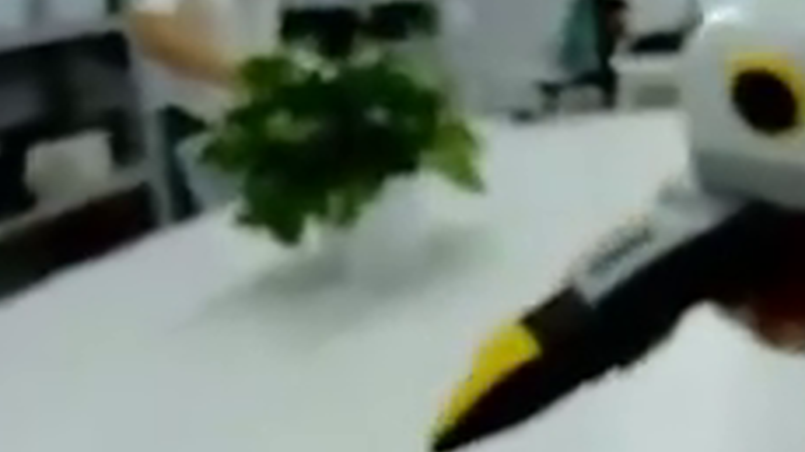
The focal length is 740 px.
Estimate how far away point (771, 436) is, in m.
0.51
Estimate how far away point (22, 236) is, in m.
2.35
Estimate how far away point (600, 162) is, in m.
1.46
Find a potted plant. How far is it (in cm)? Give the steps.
Pixel: (327, 141)
Endpoints: (225, 174), (445, 94)
Size in pixels = √((445 − 225)² + (174 − 94)²) = 234 px
Physical size ≈ 28.7 cm
Distance from the camera = focal length × physical size / size in pixels = 740 × 28.7 / 234 = 90.8 cm
